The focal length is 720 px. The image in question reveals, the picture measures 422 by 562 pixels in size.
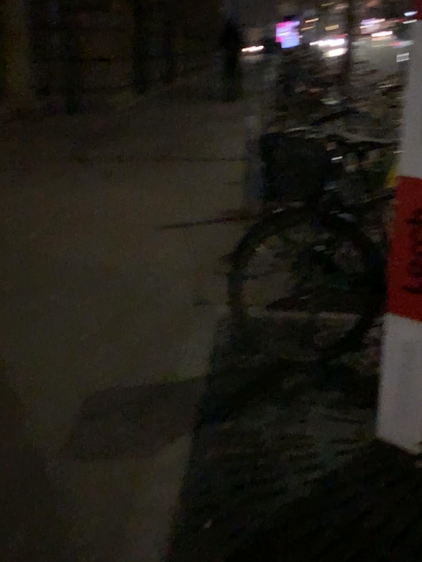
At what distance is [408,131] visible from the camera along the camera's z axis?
7.69ft

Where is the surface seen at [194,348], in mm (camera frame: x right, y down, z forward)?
(-73, 309, 3363)

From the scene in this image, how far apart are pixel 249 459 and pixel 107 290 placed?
170 centimetres

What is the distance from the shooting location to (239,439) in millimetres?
2681

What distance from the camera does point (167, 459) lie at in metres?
2.55

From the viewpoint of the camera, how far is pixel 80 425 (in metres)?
2.71

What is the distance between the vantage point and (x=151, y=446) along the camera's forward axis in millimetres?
2613

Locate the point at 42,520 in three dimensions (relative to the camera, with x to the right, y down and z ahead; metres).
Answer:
(-0.50, 0.71, 2.21)

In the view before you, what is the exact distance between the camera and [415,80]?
2279 millimetres

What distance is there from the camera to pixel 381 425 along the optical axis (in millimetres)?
2761

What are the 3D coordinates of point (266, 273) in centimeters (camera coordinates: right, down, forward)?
(33, -4, 426)

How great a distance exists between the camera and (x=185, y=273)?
4.27 m

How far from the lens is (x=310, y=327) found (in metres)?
3.44
